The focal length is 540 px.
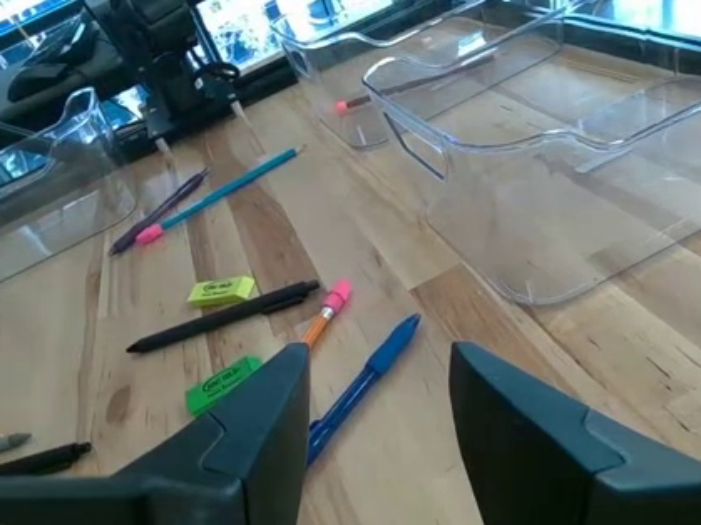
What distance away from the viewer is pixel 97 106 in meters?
0.581

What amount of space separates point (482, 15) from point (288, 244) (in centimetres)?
43.1

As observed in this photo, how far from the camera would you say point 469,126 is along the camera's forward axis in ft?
1.535

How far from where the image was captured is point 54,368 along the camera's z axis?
0.395 meters

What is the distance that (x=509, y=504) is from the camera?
0.260 ft

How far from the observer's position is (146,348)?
37.2cm

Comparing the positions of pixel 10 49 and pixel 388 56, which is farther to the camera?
pixel 10 49

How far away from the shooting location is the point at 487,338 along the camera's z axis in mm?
287

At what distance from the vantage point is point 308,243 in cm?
41.1

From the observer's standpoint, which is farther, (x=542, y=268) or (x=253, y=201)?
(x=253, y=201)

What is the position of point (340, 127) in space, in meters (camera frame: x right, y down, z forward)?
(-0.010, -0.129, 0.522)

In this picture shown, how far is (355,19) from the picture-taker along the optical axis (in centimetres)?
76.5

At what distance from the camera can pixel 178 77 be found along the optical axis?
2.187 ft

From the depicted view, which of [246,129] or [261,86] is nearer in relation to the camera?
[246,129]

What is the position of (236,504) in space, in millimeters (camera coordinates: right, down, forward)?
(-11, 23, 52)

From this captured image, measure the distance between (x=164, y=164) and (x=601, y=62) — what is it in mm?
474

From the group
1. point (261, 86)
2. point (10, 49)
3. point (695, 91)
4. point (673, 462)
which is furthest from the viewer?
point (10, 49)

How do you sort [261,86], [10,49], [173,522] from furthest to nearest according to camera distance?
1. [10,49]
2. [261,86]
3. [173,522]

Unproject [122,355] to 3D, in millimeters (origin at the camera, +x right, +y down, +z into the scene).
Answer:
(-163, 67, 380)

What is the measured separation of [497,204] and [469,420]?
0.548 ft

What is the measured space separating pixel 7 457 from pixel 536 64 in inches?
21.10

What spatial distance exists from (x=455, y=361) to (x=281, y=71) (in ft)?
2.267

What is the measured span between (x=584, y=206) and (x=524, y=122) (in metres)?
0.213
